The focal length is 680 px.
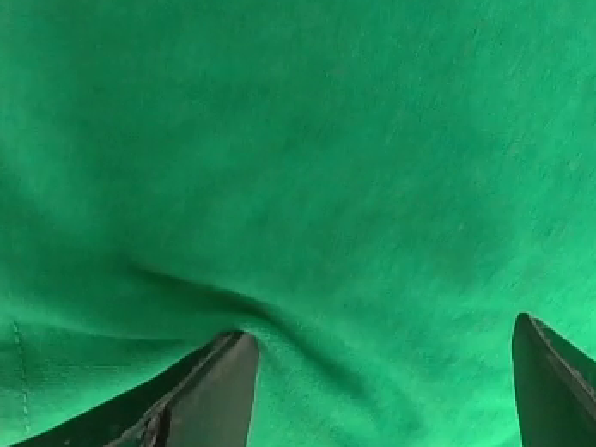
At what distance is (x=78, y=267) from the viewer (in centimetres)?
13.2

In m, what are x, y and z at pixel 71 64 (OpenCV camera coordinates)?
(-0.036, -0.025, 0.114)

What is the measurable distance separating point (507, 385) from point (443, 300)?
0.134 feet

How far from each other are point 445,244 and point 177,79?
0.215 ft

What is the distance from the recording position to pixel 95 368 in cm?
14.3

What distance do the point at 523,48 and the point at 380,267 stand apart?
53 mm

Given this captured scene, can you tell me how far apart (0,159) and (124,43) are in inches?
1.13

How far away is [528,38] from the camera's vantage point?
125 millimetres

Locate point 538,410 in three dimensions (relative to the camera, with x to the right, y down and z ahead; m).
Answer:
(0.044, 0.034, 0.116)

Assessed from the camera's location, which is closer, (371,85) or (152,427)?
(152,427)

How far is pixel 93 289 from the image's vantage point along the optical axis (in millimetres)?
134

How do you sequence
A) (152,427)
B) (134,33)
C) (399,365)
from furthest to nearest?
1. (399,365)
2. (134,33)
3. (152,427)

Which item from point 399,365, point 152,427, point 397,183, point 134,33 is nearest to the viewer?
point 152,427

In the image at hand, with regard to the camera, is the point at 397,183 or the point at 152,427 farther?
the point at 397,183

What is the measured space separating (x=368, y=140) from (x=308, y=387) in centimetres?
6.3

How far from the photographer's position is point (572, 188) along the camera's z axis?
145 millimetres

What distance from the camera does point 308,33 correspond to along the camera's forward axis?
0.118 metres

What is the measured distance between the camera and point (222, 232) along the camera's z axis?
133mm

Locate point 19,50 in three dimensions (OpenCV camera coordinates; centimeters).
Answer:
(-4.3, -2.7, 11.2)

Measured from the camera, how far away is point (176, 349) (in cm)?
14.4

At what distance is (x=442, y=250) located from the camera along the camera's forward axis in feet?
0.477

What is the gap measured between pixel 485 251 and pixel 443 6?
0.184ft

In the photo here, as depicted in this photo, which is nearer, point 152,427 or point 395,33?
point 152,427
